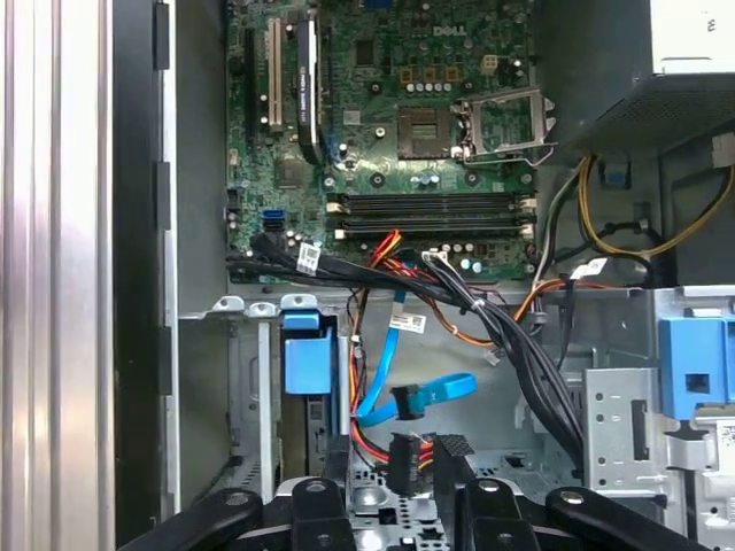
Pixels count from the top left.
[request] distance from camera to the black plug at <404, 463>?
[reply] 0.192 m
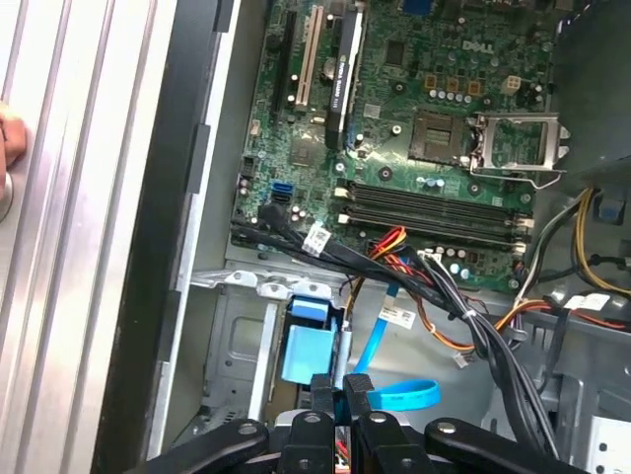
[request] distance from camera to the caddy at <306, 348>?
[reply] 0.183 m
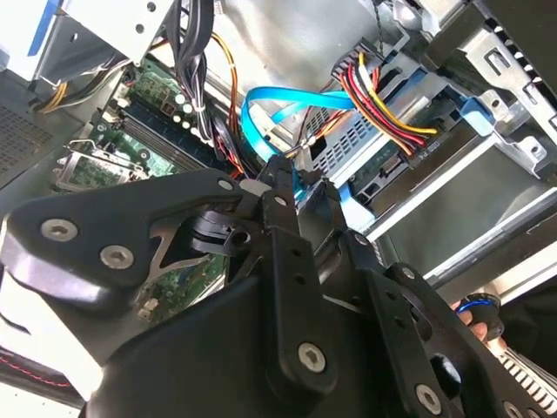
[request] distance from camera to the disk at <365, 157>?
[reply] 0.186 m
